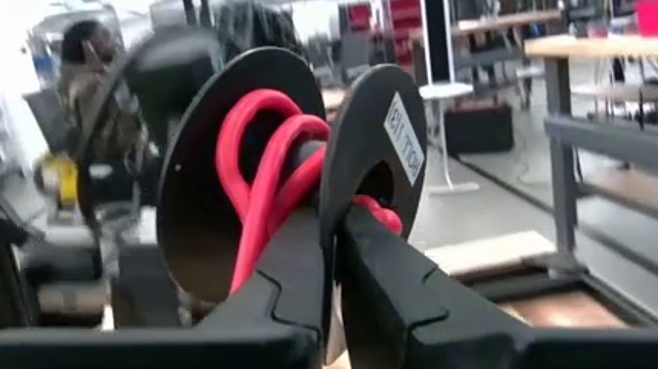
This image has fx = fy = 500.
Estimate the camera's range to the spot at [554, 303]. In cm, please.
67.0 cm

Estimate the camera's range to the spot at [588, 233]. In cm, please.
261.0 cm

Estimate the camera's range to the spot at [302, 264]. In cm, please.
7.6 cm

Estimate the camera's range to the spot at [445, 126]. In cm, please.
412.0 cm

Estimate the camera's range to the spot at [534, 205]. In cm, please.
301.5 cm

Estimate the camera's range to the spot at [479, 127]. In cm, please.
409.7 cm

